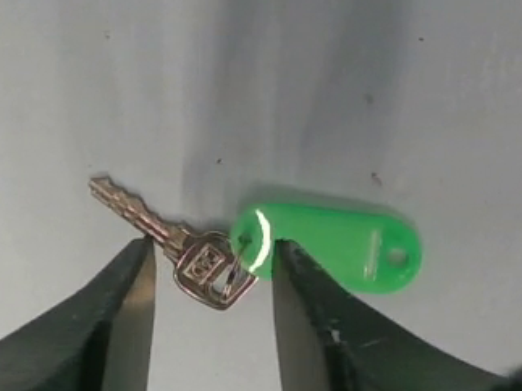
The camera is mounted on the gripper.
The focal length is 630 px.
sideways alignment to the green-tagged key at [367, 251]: Right by 3.9 cm
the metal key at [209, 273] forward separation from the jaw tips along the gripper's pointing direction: 1.3 cm
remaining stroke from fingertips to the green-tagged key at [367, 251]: 0.8 cm
